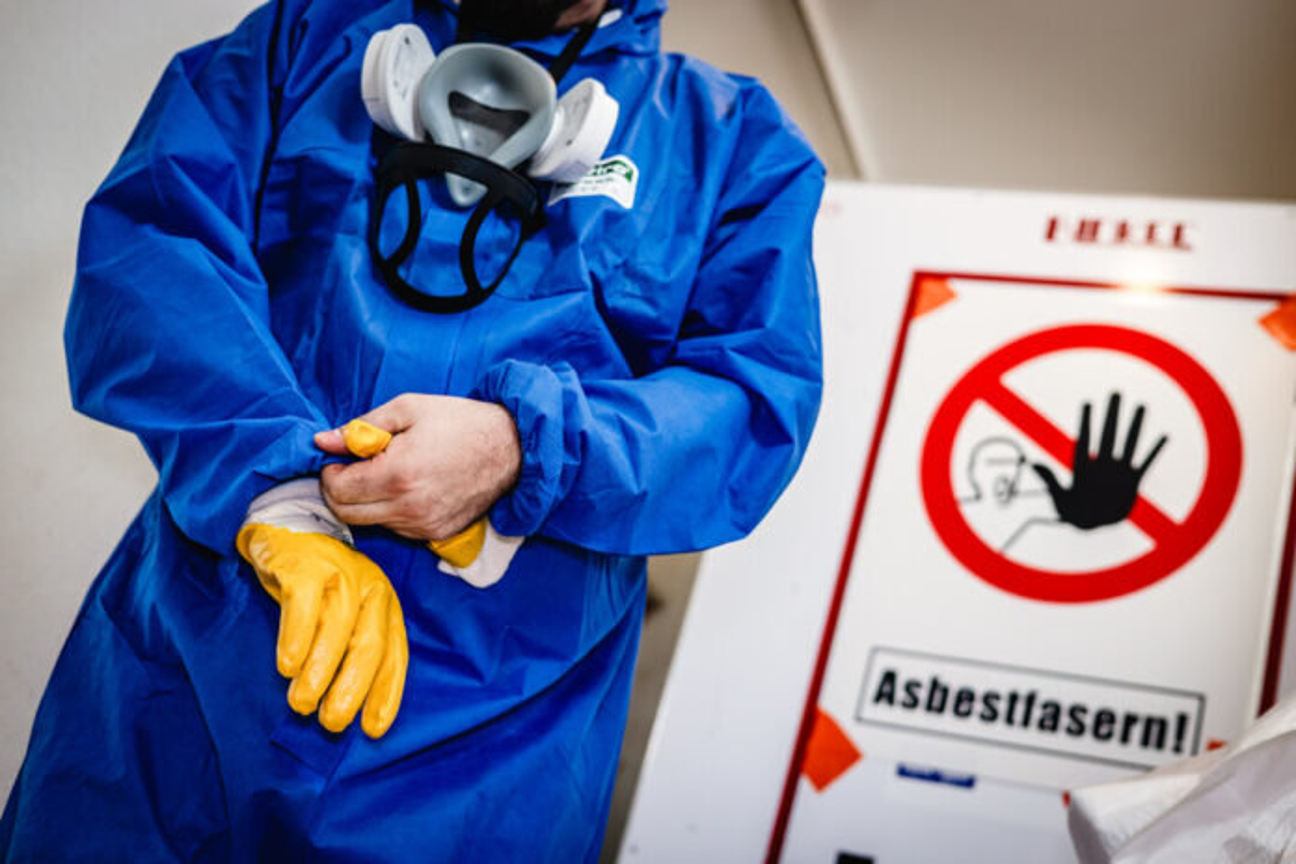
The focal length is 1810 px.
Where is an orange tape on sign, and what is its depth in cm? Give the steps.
Position in the image: (827, 751)
Opposite edges: (822, 790), (831, 717)
Span in pixels = sqrt((831 - 822)^2 + (790 - 717)^2) = 74 px
Physical span: about 7.5 cm
Depth = focal length * physical span / span in pixels = 1810 * 7.5 / 74 = 183.4 cm
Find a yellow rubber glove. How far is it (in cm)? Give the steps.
Position in the image: (328, 615)
Opposite edges: (272, 490), (380, 734)
Span in pixels = sqrt((380 - 272)^2 + (734 - 490)^2) = 267 px
Physical span: about 17.4 cm
Depth = focal length * physical span / span in pixels = 1810 * 17.4 / 267 = 118.0 cm
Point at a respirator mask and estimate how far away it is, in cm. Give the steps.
Position in the image: (477, 138)
Opposite edges: (384, 276), (593, 23)
Span in pixels = sqrt((593 - 384)^2 + (276 - 23)^2) = 328 px
Physical span: about 24.4 cm
Depth = focal length * physical span / span in pixels = 1810 * 24.4 / 328 = 134.6 cm
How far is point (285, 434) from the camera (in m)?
1.203
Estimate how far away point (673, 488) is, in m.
1.277
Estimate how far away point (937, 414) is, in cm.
202.4
